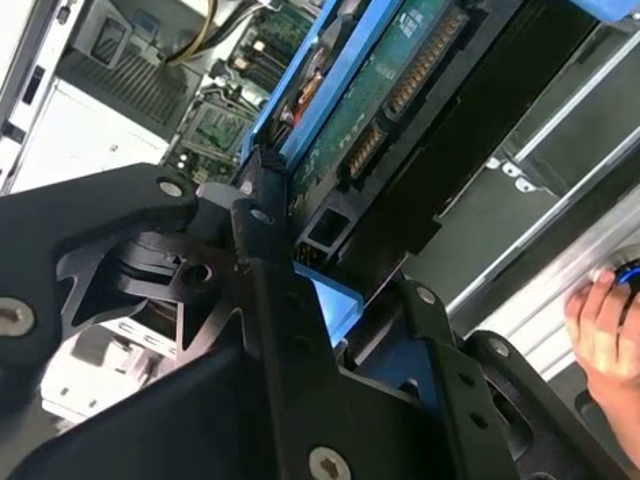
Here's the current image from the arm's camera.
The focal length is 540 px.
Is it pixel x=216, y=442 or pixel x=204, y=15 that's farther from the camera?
pixel x=204, y=15
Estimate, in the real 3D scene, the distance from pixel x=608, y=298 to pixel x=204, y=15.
about 478 mm
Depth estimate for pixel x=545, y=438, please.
about 105 mm
